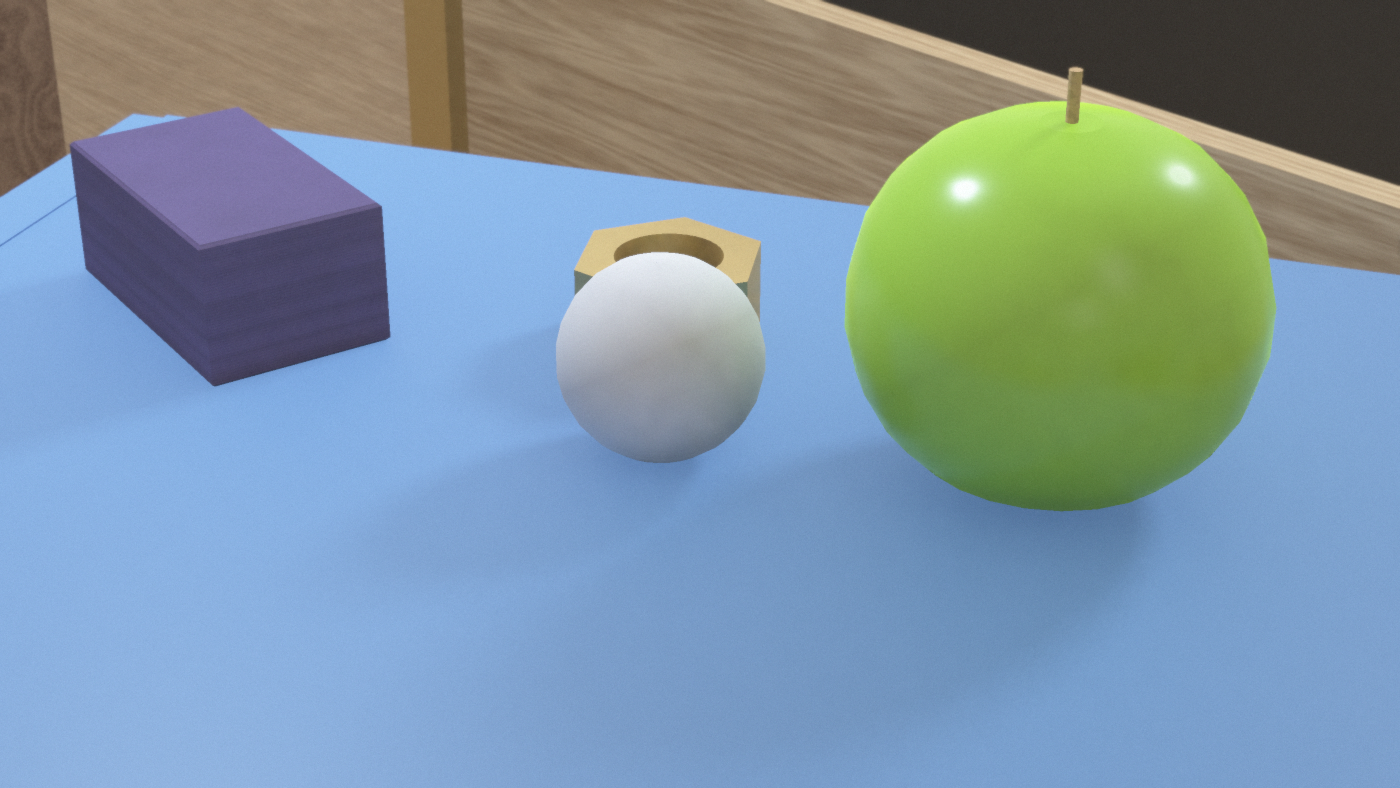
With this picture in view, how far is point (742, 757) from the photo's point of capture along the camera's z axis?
1.265ft

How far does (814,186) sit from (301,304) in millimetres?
679

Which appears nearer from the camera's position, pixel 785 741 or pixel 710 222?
pixel 785 741

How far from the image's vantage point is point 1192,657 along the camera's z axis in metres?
0.412

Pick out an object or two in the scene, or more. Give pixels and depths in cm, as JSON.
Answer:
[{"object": "box", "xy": [232, 243], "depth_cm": 49.3}]

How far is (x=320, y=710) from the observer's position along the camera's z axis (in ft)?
1.304

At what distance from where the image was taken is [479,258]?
567mm

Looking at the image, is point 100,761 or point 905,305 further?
point 905,305

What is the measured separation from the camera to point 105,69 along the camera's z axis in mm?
4798

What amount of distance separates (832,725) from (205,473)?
0.150 meters

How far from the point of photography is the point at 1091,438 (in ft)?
1.380

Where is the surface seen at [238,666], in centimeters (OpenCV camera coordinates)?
(-8.1, 4.8, 40.9)

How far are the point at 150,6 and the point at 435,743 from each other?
16.439ft

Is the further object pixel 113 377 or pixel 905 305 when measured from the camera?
pixel 113 377

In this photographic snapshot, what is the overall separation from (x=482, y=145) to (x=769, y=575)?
3.160 ft

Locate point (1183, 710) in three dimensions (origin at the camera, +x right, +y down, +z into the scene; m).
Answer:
(0.083, 0.054, 0.398)

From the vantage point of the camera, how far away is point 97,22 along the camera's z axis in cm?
507.1

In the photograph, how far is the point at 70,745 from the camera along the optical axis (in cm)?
38.8
